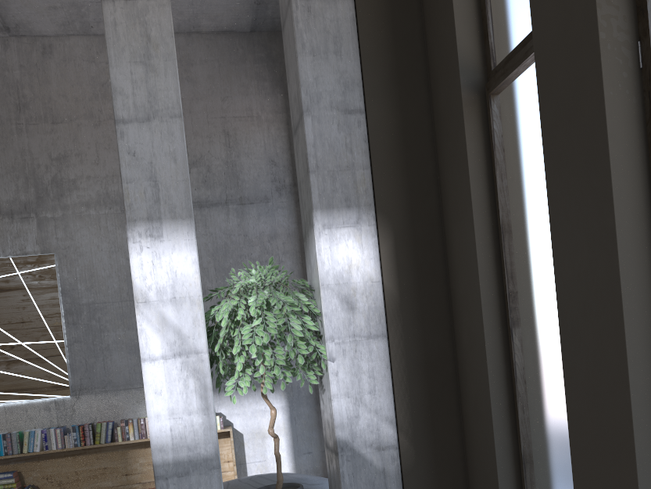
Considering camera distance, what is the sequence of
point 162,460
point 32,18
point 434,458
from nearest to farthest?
point 162,460, point 434,458, point 32,18

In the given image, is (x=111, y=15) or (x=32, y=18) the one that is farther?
(x=32, y=18)

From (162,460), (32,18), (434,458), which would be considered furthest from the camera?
(32,18)

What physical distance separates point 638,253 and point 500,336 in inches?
55.2

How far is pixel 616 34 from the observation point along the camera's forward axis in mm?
2819

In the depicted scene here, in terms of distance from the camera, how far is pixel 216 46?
8066 mm

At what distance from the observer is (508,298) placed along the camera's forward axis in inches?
156

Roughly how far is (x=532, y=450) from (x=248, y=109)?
17.6 ft

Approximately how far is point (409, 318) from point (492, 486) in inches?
46.3

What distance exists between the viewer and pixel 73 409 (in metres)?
7.17

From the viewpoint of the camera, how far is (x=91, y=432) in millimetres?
6912

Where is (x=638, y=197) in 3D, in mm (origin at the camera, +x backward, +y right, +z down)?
(-2736, 1223, -178)

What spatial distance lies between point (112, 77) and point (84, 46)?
3836mm

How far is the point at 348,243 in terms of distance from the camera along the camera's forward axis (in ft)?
14.6

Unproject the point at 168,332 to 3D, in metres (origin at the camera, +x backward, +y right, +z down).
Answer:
(-4.17, -0.96, 0.53)

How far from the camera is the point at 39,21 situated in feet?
24.5

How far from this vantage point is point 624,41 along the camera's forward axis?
2.82 m

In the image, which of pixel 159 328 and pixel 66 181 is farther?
pixel 66 181

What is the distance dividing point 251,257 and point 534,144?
14.8ft

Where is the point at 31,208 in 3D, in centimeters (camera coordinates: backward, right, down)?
(-744, -310, -36)

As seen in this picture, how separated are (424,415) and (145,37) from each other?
9.51ft

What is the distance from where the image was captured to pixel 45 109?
764 centimetres
